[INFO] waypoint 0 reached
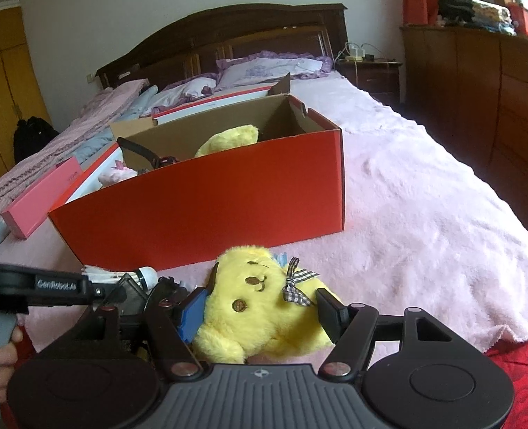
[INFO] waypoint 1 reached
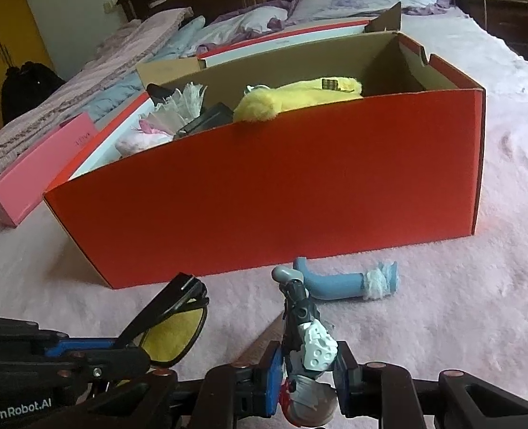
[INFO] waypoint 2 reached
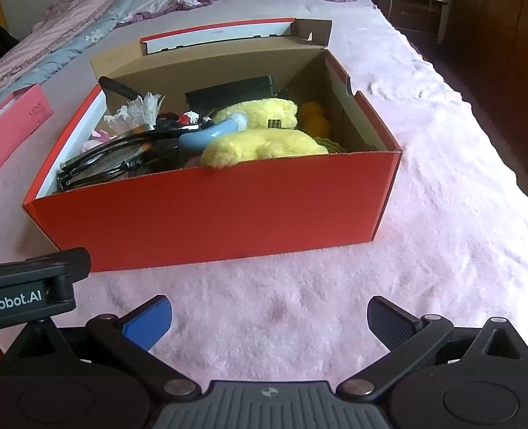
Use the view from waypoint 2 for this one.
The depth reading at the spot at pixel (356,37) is 73.9 centimetres.
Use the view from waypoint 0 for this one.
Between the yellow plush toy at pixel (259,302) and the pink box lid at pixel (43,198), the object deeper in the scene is the pink box lid.
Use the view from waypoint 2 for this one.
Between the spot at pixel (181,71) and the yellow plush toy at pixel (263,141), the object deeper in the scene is the spot at pixel (181,71).
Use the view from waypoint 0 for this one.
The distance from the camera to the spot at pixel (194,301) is 10.9 centimetres.
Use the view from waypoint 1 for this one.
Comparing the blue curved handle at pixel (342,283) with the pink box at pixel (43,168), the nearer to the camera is the blue curved handle.
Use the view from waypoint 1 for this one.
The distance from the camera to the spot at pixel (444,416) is 6.9 centimetres.
